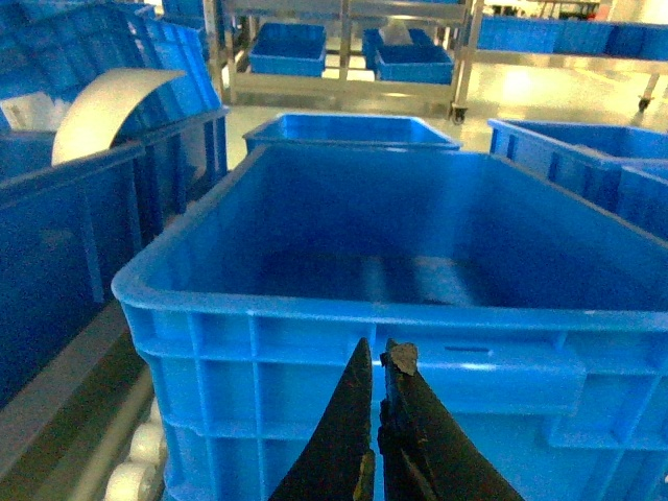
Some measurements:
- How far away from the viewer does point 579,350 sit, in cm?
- 18.7 cm
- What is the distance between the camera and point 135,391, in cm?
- 39.1 cm
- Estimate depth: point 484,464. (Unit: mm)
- 65 mm
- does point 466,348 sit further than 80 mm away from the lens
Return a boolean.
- True
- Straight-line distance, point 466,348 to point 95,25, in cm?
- 61.1 cm
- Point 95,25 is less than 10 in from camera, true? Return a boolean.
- False
